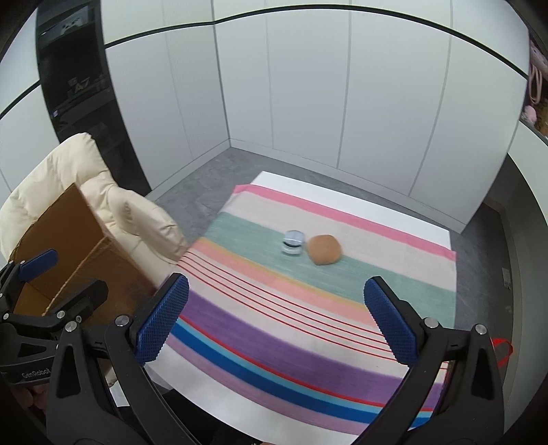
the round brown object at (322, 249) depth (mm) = 385
